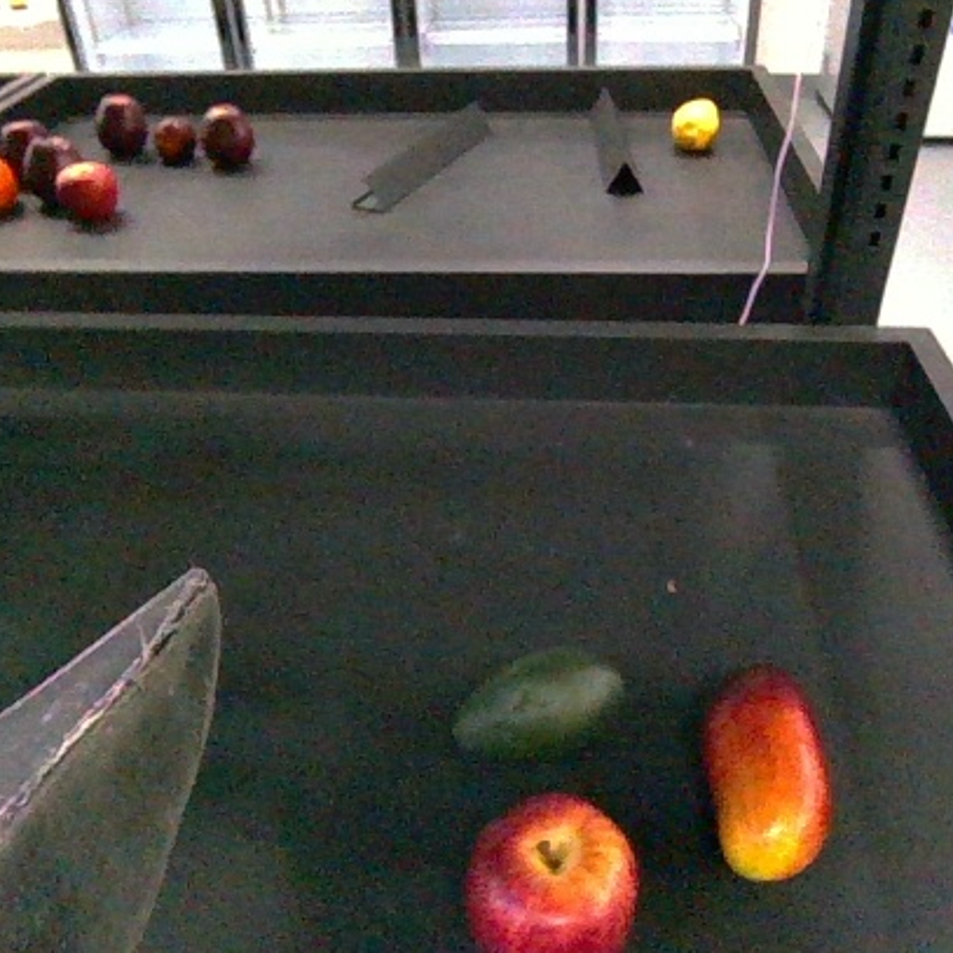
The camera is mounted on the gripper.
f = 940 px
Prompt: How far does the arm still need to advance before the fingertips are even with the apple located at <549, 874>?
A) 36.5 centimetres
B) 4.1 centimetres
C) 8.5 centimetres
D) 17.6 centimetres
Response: D

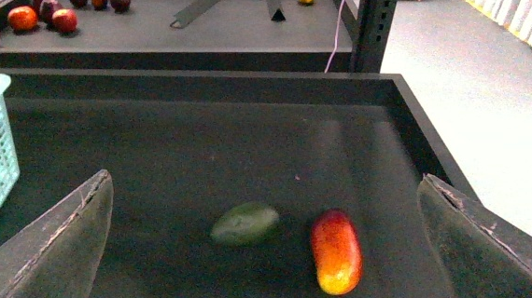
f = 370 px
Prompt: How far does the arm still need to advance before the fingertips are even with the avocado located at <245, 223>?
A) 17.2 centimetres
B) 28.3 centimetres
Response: B

